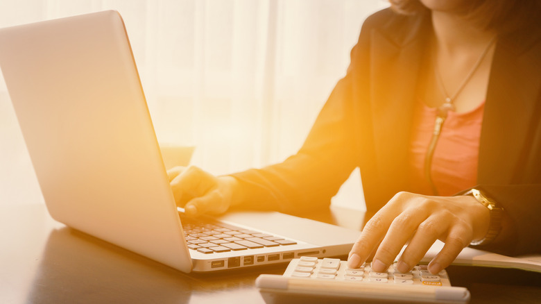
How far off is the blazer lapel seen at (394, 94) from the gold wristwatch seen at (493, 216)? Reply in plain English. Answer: Best guess: 55.7 cm.
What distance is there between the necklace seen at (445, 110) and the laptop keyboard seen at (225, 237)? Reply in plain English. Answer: Just about 65.1 cm.
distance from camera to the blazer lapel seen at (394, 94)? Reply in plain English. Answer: It's 148.5 cm away.
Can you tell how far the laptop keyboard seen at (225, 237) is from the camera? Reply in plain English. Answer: Around 92.3 cm.
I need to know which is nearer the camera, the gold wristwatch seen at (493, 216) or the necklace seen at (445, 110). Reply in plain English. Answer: Going with the gold wristwatch.
